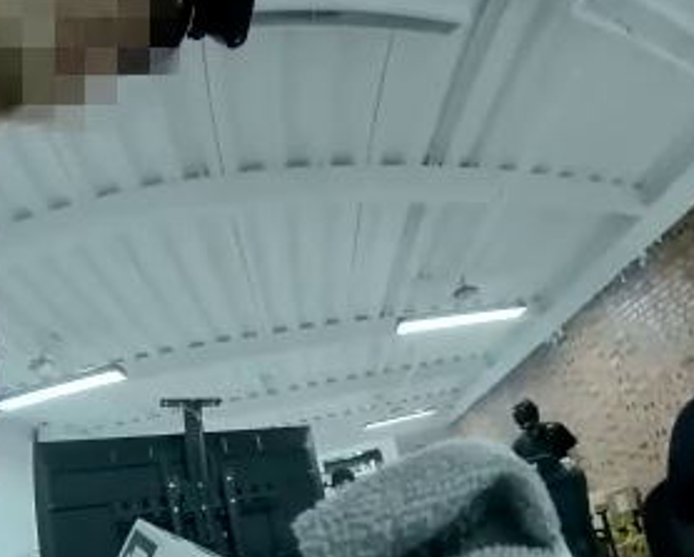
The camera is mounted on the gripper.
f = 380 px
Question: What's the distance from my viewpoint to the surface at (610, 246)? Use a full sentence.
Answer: The z-distance from the camera to the surface at (610, 246) is 104.8 inches.

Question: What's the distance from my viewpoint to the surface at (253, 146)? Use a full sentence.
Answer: The z-distance from the camera to the surface at (253, 146) is 76.7 inches.

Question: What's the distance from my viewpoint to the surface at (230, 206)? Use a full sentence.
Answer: The z-distance from the camera to the surface at (230, 206) is 78.6 inches.

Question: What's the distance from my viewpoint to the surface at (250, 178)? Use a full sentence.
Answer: The z-distance from the camera to the surface at (250, 178) is 80.6 inches.

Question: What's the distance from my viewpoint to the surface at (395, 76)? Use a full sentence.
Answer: The z-distance from the camera to the surface at (395, 76) is 68.2 inches.

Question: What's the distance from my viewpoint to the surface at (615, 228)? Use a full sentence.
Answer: The z-distance from the camera to the surface at (615, 228) is 103.0 inches.

